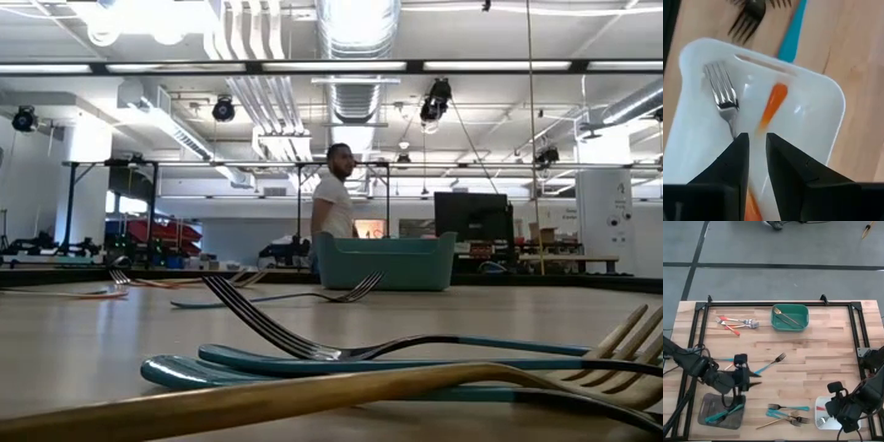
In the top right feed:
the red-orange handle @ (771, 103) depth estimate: 235 mm
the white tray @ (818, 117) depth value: 248 mm
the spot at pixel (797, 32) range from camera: 240 mm
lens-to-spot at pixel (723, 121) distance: 230 mm
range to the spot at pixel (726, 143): 231 mm
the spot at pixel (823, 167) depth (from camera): 73 mm
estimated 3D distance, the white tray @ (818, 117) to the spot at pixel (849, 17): 121 mm
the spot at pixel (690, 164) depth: 228 mm
